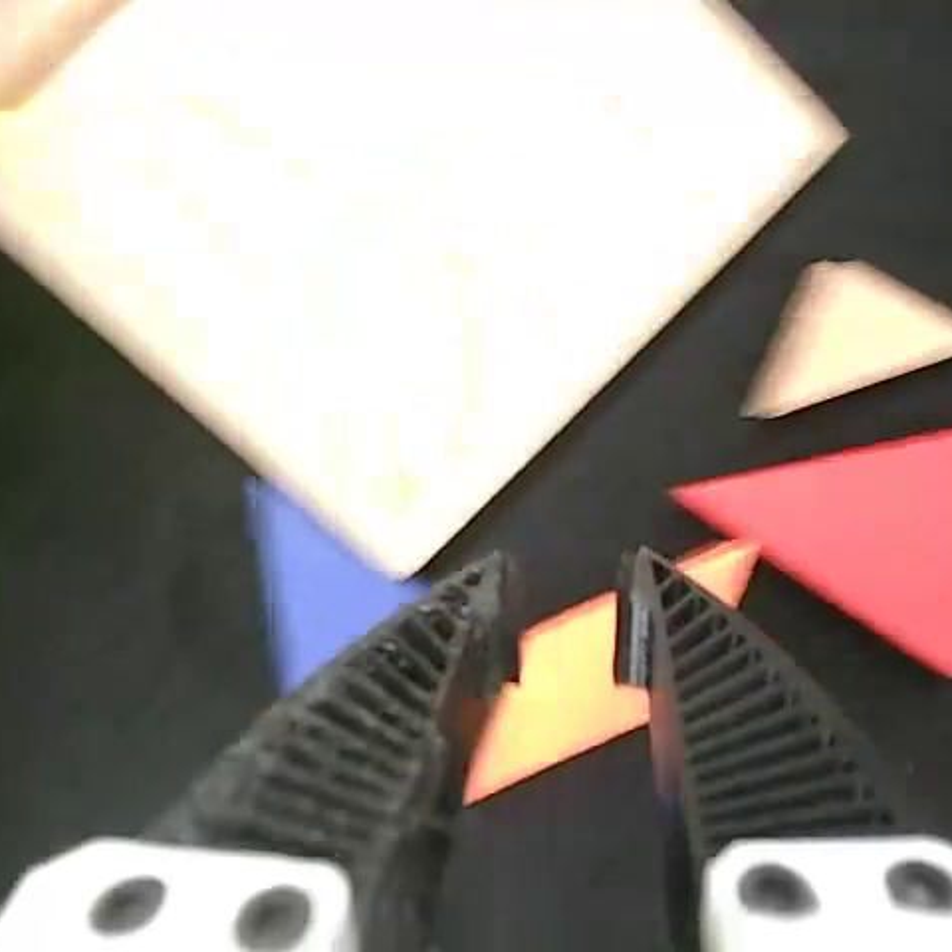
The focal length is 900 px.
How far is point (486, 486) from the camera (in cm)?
17.3
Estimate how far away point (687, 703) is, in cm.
10.0
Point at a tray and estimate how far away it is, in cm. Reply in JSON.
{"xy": [393, 221], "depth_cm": 17.0}
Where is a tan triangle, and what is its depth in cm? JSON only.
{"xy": [857, 334], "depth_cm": 18.0}
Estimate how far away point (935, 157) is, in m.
0.189
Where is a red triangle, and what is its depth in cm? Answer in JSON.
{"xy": [937, 520], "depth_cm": 18.1}
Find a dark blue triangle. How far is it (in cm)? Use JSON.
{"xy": [314, 597], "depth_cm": 16.8}
